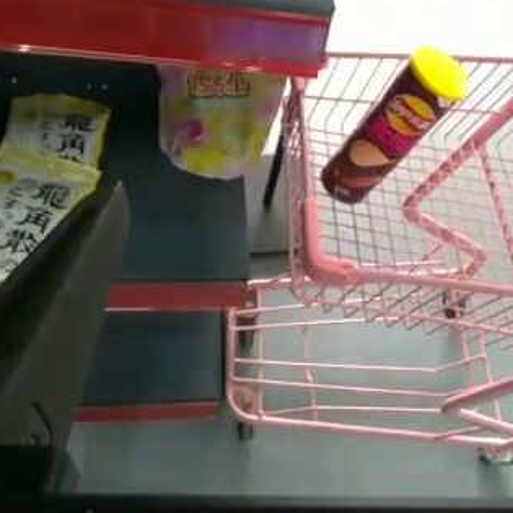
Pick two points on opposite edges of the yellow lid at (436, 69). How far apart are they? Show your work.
Real size: about 6.4 cm
Opposite edges: (417, 50), (463, 96)
Size in the image = sqrt((463 - 417)^2 + (96 - 50)^2) = 65 px
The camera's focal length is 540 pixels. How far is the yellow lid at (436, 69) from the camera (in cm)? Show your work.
Depth = focal length * real size / size in the image = 540 * 6.4 / 65 = 53.2 cm
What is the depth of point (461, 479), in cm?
112.3
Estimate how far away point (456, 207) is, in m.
1.488
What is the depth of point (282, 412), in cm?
108.4
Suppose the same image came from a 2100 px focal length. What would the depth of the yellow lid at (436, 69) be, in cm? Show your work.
Depth = focal length * real size / size in the image = 2100 * 6.4 / 65 = 206.8 cm
